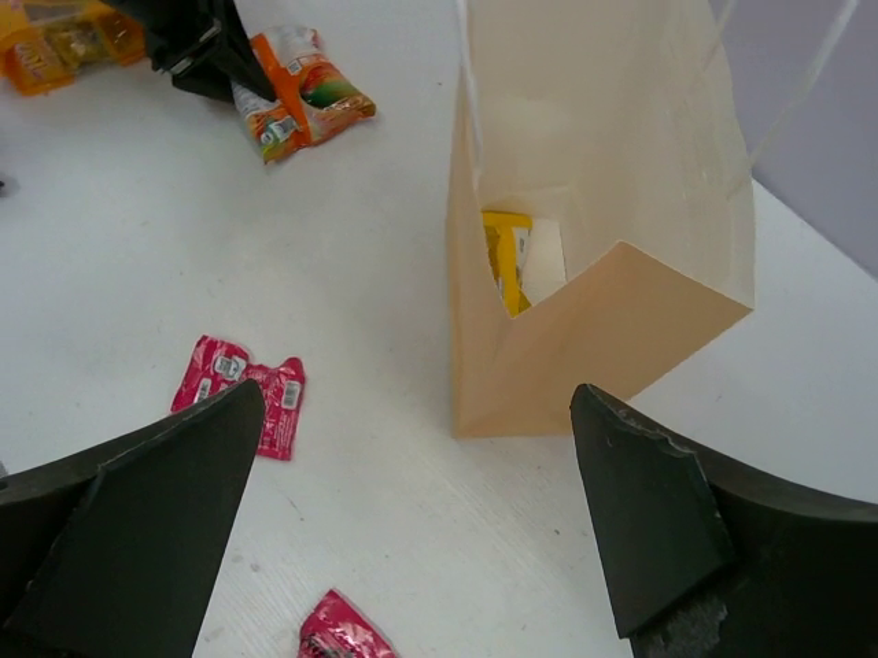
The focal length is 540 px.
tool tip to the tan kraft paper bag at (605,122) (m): 0.30
